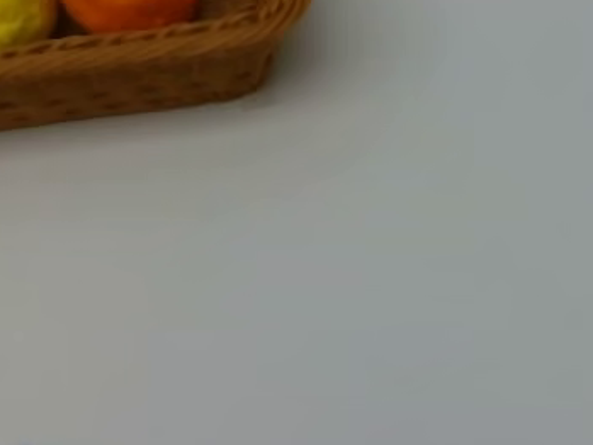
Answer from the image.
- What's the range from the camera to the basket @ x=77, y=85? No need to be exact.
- 519 millimetres.
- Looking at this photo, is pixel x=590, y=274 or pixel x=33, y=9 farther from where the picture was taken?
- Pixel x=33, y=9.
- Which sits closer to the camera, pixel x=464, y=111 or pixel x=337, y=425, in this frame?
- Pixel x=337, y=425.
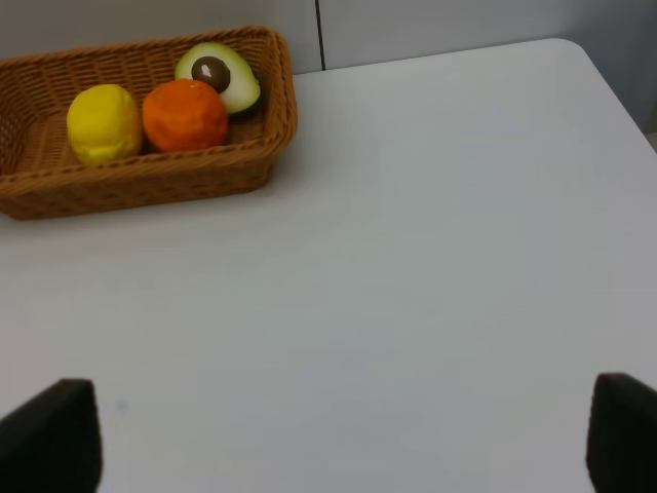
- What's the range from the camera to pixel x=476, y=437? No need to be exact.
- 384 millimetres.
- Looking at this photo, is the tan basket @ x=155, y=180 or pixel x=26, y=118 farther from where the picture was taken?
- Pixel x=26, y=118.
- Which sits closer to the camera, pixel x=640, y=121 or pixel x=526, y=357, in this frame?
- Pixel x=526, y=357.
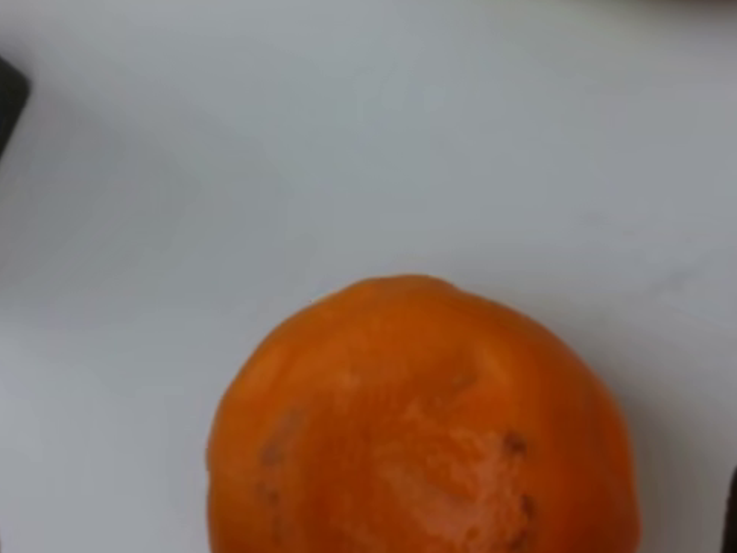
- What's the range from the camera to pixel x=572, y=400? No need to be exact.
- 142 millimetres.
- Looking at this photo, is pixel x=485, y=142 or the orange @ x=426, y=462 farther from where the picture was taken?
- Pixel x=485, y=142.
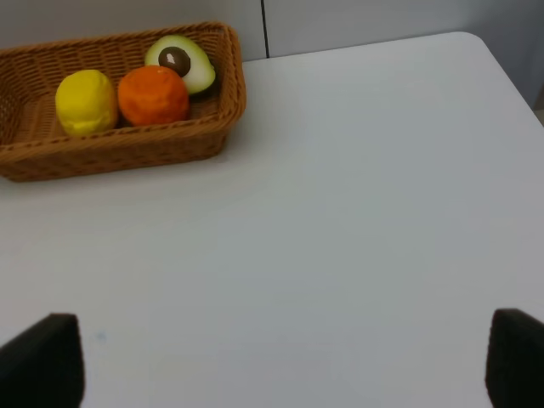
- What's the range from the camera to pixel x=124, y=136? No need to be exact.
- 484 millimetres.
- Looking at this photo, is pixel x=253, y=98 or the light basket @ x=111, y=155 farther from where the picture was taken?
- Pixel x=253, y=98.
